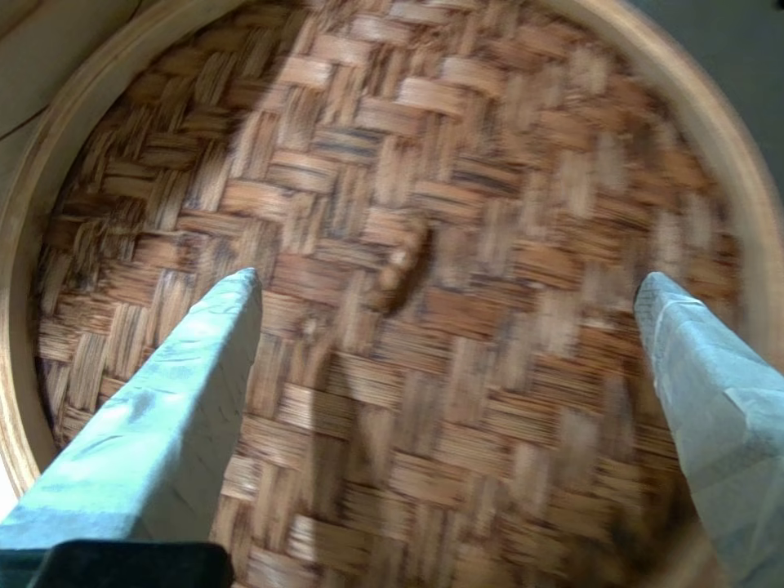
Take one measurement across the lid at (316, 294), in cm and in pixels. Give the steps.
Actual span: about 24.1 cm
Edges: (34, 294), (741, 294)
Span in the image = 741 - 34 = 707 px
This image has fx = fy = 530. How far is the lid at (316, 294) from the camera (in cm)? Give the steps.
Depth = focal length * actual span / span in the image = 530 * 24.1 / 707 = 18.1 cm
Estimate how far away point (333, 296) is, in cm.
16.8
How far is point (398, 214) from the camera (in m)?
0.17
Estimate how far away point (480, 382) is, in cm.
16.3
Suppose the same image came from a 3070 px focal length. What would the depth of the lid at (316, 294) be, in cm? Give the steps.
Depth = focal length * actual span / span in the image = 3070 * 24.1 / 707 = 104.6 cm
